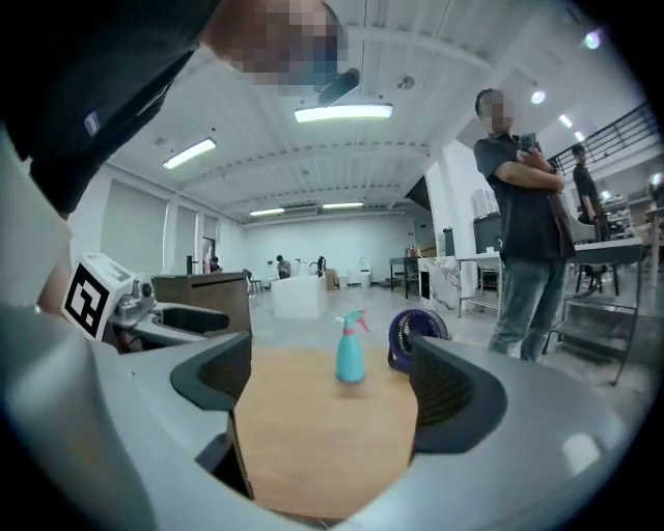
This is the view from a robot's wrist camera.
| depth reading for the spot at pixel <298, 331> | 177 cm |
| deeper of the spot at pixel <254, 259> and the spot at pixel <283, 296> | The spot at pixel <254, 259> |
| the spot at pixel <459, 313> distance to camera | 164 cm |
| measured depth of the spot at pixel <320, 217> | 485 cm |
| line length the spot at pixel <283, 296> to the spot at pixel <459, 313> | 244 cm |
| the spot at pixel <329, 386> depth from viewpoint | 35 cm |
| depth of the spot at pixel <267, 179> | 333 cm |
